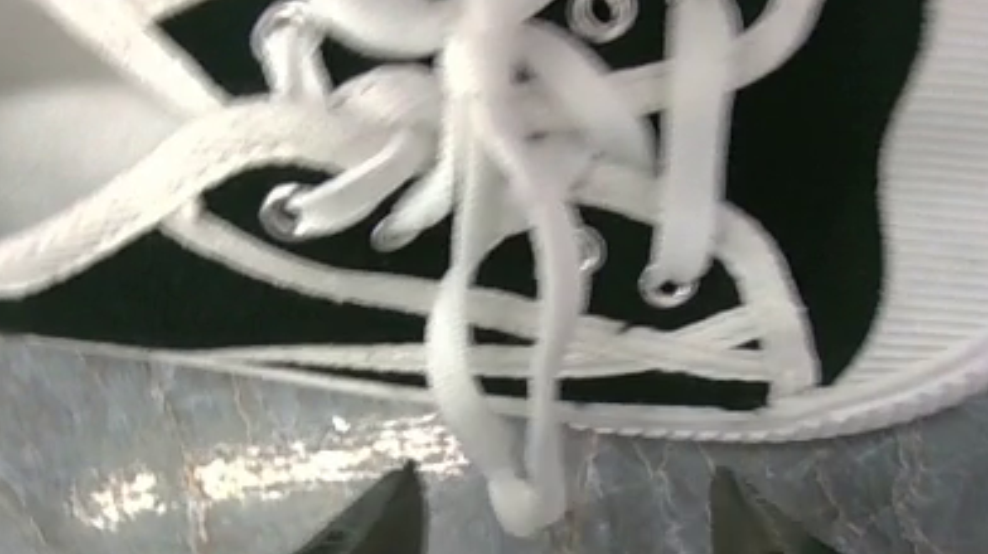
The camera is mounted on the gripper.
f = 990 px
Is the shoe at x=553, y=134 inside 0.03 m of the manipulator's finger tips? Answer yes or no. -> no
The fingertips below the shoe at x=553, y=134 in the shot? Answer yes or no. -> yes
